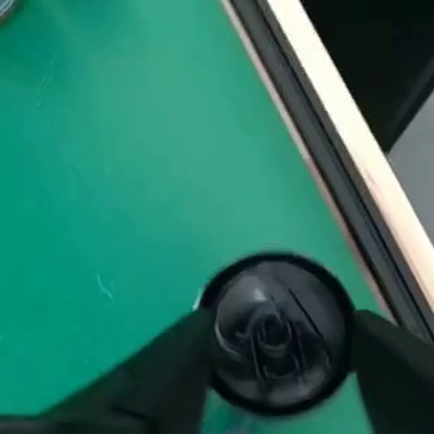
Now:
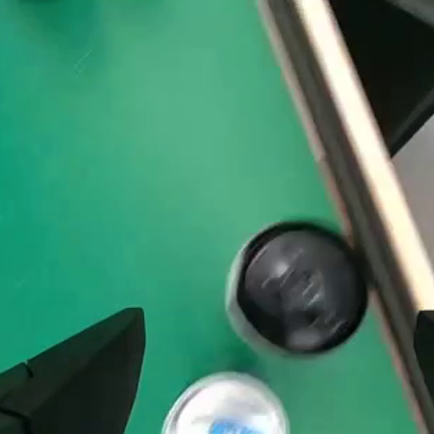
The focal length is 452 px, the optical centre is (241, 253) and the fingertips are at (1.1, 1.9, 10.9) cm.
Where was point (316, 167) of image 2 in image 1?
[305, 165]
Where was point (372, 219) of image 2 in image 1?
[370, 218]
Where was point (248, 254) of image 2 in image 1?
[210, 301]
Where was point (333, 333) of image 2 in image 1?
[320, 382]
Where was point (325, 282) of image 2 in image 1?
[302, 313]
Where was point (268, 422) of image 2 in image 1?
out of view
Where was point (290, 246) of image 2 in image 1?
[256, 279]
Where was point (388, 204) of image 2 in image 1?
[387, 201]
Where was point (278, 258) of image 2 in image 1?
[243, 295]
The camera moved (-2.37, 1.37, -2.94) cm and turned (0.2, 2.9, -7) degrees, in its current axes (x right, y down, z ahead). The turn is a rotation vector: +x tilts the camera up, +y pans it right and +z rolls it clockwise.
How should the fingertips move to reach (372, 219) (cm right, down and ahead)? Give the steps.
Same point in image 1: (370, 218)
Lens distortion: small
Corrected for the turn = (370, 218) rotated by (-0.2, -2.9, 7) degrees = (349, 234)
Parallax in x = 349 - 372 = -23 px
Pixels from centre = 349 - 241 = 108 px
Depth = (focal length × move right - pixels from centre × move ahead) / parallax = (452 × (-2.37) - 108 × (-2.94)) / (-23) = (-1071.24 - (-317.52)) / (-23) = -753.72 / (-23) = 32.8 cm
Right of the camera = (x - centre x) × depth / focal length = (372 - 241) × 32.8 / 452 = 9.5 cm
Down from the camera = (y - centre y) × depth / focal length = (219 - 253) × 32.8 / 452 = -2.5 cm
Offset = (right, down, depth) - fingertips = (9.5, -2.5, 32.8) - (1.1, 1.9, 10.9) = (8.4, -4.4, 21.9) cm
If I closed now, would that point be between the fingertips? no
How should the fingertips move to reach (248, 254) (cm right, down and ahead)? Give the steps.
Same point in image 1: (210, 301)
Lens distortion: small
Corrected for the turn = (210, 301) rotated by (-0.2, -2.9, 7) degrees = (181, 297)
Parallax in x = 181 - 248 = -67 px
Pixels from centre = 181 - 241 = -60 px
Depth = (focal length × move right - pixels from centre × move ahead) / parallax = (452 × (-2.37) - (-60) × (-2.94)) / (-67) = (-1071.24 - 176.4) / (-67) = -1247.64 / (-67) = 18.6 cm
Right of the camera = (x - centre x) × depth / focal length = (248 - 241) × 18.6 / 452 = 0.3 cm
Down from the camera = (y - centre y) × depth / focal length = (254 - 253) × 18.6 / 452 = 0.0 cm
Offset = (right, down, depth) - fingertips = (0.3, 0.0, 18.6) - (1.1, 1.9, 10.9) = (-0.8, -1.9, 7.7) cm
If I closed now, would that point be between the fingertips? no
